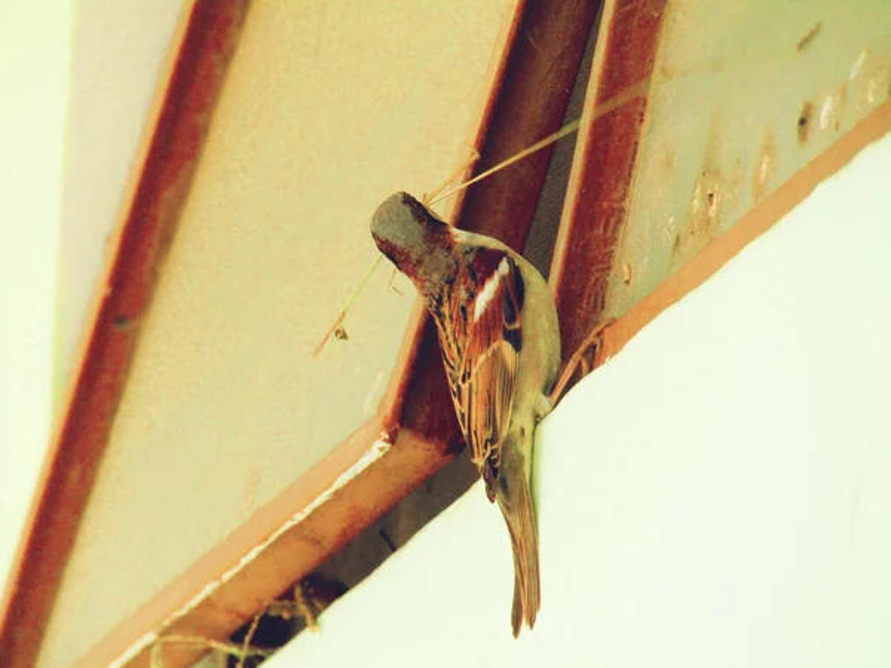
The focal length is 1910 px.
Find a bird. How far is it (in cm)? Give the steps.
Location: (484, 359)
Endpoints: (407, 193), (532, 627)
Size in pixels = √((532 - 407)² + (627 - 193)²) = 452 px
Physical size ≈ 13.3 cm
Distance = focal length × physical size / size in pixels = 1910 × 13.3 / 452 = 56.2 cm
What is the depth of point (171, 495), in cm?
68.9
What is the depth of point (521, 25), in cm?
61.7
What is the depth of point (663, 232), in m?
0.55
